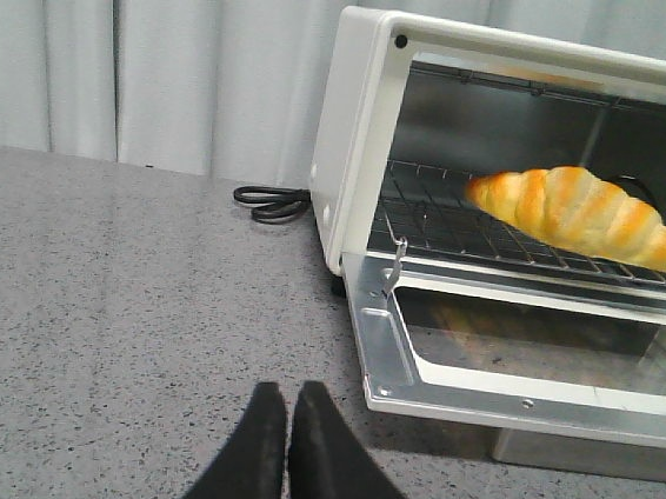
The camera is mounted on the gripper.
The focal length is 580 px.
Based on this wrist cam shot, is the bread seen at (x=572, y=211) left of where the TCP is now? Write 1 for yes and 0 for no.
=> 0
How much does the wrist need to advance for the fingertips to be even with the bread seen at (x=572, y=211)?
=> 27.1 centimetres
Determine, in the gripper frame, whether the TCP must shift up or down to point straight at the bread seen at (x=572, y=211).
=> down
